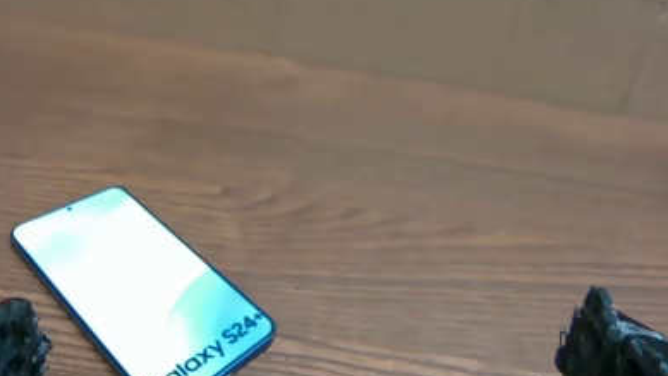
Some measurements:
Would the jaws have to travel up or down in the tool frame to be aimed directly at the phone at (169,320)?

down

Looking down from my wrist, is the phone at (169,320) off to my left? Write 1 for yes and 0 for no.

1

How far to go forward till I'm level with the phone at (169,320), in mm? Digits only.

144

